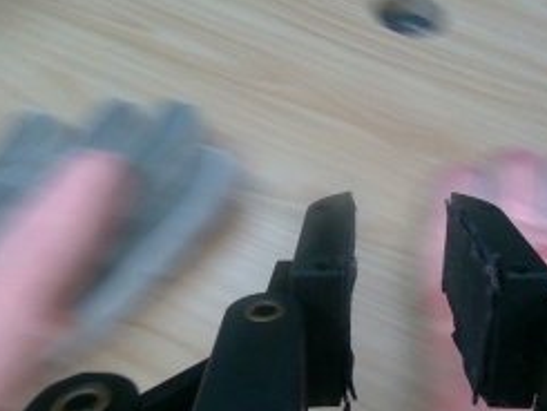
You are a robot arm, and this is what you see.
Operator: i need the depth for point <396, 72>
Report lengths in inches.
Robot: 11.7 inches.
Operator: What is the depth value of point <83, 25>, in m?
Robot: 0.334 metres.
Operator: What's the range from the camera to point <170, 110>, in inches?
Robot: 9.6 inches.
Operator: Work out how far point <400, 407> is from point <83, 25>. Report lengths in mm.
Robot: 297 millimetres.
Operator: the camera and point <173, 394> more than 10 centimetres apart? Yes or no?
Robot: No.
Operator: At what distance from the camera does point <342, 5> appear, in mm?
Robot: 336 millimetres.
